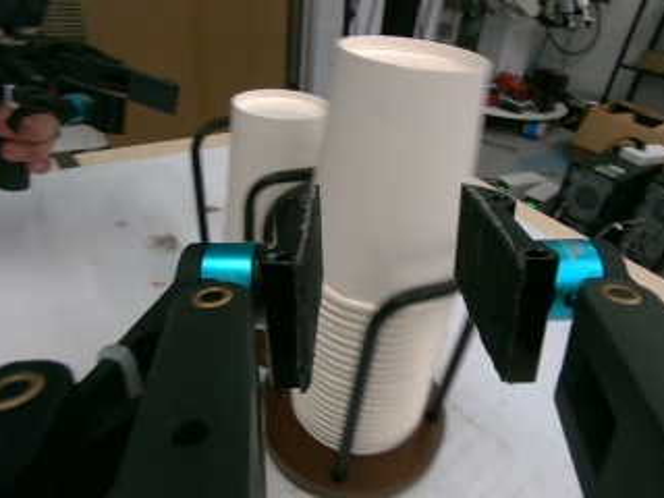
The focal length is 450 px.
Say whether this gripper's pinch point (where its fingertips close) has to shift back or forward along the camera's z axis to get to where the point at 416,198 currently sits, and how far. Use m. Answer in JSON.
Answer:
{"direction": "forward", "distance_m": 0.044}

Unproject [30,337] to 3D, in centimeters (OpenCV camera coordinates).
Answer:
(-19.2, 5.6, 29.5)

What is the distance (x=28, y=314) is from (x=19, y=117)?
0.132 metres

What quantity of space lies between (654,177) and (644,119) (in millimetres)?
1186

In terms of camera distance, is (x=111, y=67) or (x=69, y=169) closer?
(x=111, y=67)

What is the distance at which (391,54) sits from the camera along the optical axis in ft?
0.497

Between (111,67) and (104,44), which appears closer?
(111,67)

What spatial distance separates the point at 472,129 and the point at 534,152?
2.740m

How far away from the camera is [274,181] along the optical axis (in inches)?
8.89

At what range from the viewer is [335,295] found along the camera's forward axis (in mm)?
180

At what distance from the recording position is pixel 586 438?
0.068 metres

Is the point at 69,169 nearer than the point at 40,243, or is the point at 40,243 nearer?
the point at 40,243

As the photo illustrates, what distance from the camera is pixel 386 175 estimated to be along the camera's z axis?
151 mm

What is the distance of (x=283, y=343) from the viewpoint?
3.37 inches

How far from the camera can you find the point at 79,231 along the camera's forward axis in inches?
15.55

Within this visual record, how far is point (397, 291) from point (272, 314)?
0.096 m

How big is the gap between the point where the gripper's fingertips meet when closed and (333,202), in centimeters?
6.4

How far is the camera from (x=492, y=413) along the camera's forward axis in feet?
0.886

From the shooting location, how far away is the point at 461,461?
244 millimetres

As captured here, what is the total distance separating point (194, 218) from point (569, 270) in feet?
1.277

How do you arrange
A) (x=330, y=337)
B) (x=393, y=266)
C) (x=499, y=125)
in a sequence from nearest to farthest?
(x=393, y=266) < (x=330, y=337) < (x=499, y=125)

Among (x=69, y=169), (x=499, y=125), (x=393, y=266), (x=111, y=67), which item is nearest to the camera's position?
(x=393, y=266)

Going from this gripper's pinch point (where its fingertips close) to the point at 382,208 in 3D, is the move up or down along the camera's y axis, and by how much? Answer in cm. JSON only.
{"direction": "up", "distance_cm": 2.0}

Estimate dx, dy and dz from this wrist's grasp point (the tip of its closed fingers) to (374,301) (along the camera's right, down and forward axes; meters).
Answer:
(0.002, 0.014, 0.062)

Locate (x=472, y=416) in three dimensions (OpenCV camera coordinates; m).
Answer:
(0.085, 0.101, 0.268)

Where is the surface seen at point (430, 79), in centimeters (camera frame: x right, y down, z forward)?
(3.0, -5.2, 13.6)

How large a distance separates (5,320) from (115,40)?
1659 mm
